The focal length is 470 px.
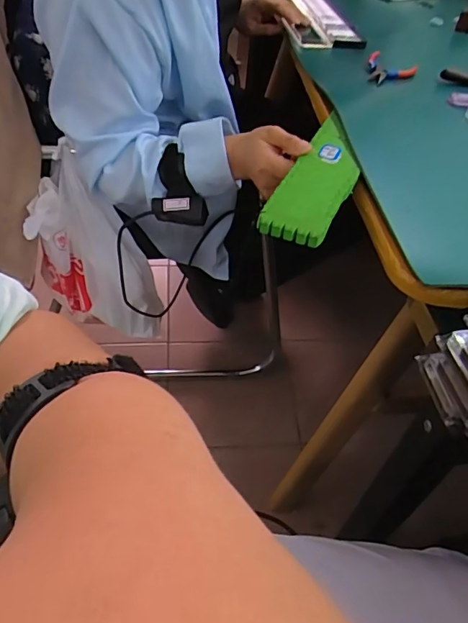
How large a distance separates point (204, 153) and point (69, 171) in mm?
291

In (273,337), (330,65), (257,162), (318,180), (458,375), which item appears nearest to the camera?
(458,375)

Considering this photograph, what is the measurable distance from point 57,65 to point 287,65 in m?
0.70

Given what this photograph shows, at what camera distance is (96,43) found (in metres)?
0.55

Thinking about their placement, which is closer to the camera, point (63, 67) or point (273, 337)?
point (63, 67)

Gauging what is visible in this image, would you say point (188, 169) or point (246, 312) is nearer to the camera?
point (188, 169)

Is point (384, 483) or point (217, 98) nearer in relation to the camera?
point (384, 483)

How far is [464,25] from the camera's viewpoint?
2.852 ft

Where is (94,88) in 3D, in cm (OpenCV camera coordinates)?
(-17.6, -28.1, 58.7)

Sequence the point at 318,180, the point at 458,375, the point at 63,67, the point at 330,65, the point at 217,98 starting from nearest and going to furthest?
1. the point at 458,375
2. the point at 318,180
3. the point at 63,67
4. the point at 217,98
5. the point at 330,65

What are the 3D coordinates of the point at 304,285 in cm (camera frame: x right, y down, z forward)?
(18.8, -7.0, 124.5)

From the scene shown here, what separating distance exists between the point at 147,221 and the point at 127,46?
37.6 centimetres

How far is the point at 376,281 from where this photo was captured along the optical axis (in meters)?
1.15

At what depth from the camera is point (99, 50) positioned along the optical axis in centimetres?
54.9

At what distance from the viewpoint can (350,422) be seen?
2.335 ft

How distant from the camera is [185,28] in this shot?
0.63 m

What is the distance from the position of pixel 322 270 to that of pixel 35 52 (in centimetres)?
76.9

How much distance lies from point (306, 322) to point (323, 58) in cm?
69.7

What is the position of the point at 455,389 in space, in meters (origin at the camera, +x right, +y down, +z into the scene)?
(0.172, 0.061, 0.362)

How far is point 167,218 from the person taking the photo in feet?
2.08

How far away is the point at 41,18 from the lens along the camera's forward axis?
0.62 metres

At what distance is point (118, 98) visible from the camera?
23.50 inches

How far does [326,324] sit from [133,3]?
90.2cm
